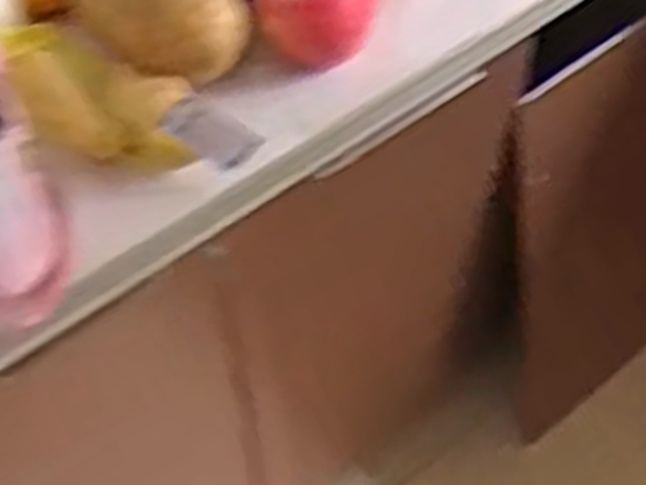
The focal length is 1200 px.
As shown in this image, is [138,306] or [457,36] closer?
[457,36]

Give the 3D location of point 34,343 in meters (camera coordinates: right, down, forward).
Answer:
(-0.193, 0.067, 0.829)

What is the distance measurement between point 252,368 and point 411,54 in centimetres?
53.5

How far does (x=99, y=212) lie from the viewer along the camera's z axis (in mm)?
835

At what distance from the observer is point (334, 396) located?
1.409m

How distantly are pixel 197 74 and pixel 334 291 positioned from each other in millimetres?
464

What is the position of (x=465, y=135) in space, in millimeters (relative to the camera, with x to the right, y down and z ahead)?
(143, -108, 1198)

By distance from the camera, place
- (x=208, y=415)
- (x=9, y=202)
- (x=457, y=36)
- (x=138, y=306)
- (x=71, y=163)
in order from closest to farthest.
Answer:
(x=9, y=202)
(x=71, y=163)
(x=457, y=36)
(x=138, y=306)
(x=208, y=415)

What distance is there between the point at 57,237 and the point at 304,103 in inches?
8.44

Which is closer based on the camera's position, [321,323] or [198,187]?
[198,187]

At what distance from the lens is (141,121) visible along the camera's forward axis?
86.2 centimetres

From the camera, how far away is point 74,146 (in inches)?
33.70

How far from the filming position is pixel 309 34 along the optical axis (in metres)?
0.903

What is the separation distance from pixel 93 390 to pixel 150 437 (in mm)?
96

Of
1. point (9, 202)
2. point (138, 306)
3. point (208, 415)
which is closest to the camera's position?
point (9, 202)

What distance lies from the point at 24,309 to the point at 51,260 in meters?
0.037

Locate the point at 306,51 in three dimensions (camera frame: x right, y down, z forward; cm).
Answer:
(-1.3, -14.7, 91.6)

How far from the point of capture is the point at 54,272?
2.636ft

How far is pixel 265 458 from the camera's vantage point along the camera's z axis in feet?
4.676

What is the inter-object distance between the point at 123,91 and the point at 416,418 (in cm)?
73.1

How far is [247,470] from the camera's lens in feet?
4.681

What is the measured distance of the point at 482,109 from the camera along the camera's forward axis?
1.164m

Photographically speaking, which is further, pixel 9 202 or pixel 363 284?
pixel 363 284
